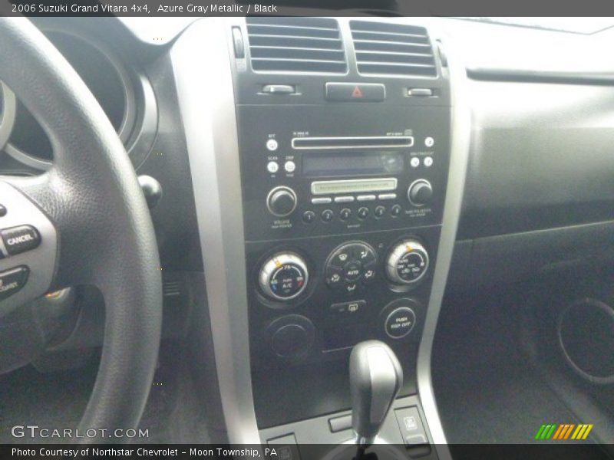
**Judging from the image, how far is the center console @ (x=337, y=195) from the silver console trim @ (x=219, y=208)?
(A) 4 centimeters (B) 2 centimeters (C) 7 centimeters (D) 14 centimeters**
(D) 14 centimeters

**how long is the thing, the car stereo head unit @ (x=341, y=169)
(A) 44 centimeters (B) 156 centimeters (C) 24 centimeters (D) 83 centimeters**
(C) 24 centimeters

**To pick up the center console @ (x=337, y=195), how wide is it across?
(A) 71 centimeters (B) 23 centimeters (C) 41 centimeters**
(B) 23 centimeters

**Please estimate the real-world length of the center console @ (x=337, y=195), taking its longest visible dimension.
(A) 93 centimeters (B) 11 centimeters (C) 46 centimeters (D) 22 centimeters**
(C) 46 centimeters

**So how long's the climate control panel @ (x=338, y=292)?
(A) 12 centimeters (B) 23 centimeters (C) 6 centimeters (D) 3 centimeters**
(B) 23 centimeters

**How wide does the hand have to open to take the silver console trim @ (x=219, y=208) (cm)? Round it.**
5 centimeters

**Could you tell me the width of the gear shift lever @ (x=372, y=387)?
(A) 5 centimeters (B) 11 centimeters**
(A) 5 centimeters

